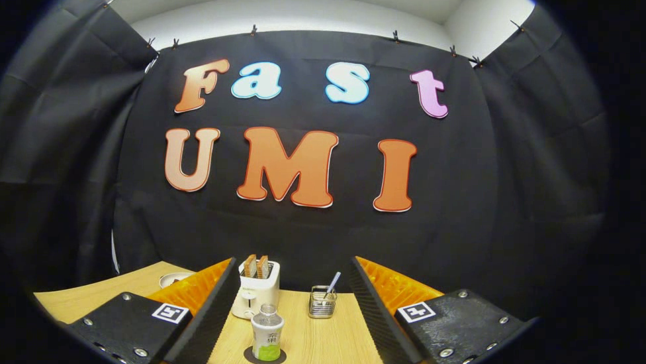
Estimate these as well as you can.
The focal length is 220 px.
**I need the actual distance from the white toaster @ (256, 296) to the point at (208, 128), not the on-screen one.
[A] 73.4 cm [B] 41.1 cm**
A

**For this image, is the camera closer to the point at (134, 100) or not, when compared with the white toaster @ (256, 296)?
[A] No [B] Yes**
A

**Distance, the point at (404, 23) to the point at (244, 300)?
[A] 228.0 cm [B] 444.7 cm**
A

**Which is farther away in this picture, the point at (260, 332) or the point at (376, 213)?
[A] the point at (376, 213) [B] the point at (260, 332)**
A

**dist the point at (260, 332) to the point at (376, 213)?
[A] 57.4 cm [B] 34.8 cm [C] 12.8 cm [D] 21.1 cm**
A

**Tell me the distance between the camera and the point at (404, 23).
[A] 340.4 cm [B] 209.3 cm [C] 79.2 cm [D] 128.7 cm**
D

